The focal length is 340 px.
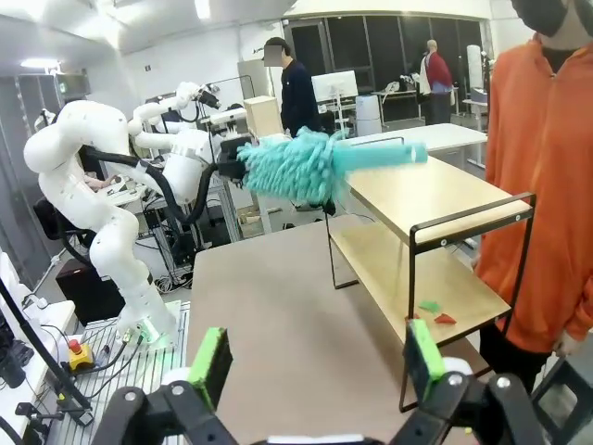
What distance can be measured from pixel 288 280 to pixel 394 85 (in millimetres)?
4830

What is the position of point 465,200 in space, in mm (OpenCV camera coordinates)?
(237, -42, 406)

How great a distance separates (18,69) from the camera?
284.0 cm

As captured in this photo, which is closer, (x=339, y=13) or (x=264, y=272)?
(x=264, y=272)

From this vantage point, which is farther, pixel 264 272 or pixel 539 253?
pixel 264 272

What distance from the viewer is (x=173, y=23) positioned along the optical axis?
3.853 metres

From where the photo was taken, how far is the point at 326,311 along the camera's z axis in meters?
0.775

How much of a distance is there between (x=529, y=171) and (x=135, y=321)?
1.038 m

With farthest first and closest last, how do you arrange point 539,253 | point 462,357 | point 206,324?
point 206,324 → point 462,357 → point 539,253

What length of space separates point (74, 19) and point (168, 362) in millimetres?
3993

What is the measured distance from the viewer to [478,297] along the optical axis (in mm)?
463

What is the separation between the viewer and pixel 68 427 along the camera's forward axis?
0.666 metres

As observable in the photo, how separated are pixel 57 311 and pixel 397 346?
3.812 ft

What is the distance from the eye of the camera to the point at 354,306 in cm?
76.5

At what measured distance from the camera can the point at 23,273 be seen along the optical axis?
2.695 m

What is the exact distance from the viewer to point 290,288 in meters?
0.890

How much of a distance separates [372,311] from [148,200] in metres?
2.019

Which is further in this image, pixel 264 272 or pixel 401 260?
pixel 264 272

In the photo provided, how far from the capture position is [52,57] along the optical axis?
10.648 feet

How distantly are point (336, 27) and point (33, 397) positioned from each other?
5.333m

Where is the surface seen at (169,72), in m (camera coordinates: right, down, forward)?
(-1.717, -2.319, 4.359)

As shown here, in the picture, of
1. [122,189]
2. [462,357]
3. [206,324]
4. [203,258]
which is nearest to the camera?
[462,357]

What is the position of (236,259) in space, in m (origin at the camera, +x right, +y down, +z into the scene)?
(-0.165, 0.088, 1.100)
